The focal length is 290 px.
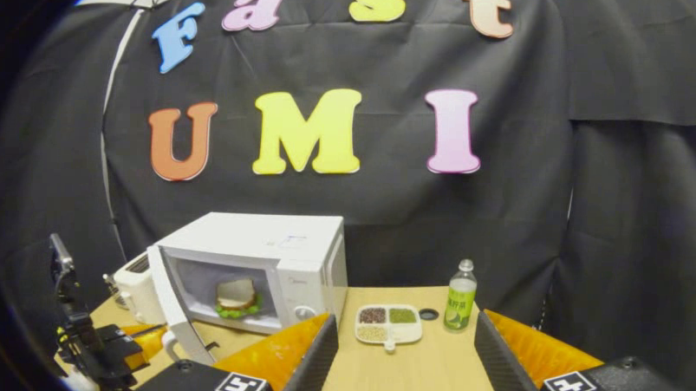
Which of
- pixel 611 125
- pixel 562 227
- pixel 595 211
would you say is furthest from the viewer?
pixel 562 227

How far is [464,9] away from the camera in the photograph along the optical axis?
2.305 feet

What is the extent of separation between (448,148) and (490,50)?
0.424 m

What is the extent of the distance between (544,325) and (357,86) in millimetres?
1224

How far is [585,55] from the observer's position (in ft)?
1.759

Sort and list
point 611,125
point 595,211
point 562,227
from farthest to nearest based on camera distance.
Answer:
point 562,227, point 595,211, point 611,125

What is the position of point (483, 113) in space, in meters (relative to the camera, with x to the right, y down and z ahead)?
(0.404, -0.297, 0.750)

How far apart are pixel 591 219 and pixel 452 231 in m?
0.468

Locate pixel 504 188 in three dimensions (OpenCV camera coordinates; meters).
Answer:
(0.491, -0.031, 0.784)

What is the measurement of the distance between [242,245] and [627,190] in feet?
3.186

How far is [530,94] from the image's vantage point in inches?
28.11

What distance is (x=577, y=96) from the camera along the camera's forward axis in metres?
0.624

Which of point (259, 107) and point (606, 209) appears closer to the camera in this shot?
point (606, 209)

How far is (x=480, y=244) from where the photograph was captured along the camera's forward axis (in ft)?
2.712

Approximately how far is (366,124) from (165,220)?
2.923 feet

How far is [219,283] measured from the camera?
66.1 centimetres

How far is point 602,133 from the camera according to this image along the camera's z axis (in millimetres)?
539

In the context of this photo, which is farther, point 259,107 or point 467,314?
point 259,107

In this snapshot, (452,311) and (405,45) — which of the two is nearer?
(452,311)

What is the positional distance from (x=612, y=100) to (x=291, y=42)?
102.7 centimetres

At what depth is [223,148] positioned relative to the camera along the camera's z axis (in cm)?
90.1

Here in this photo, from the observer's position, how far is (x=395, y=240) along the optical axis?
87.4cm

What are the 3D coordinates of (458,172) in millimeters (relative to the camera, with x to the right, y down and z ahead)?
(334, -82, 803)
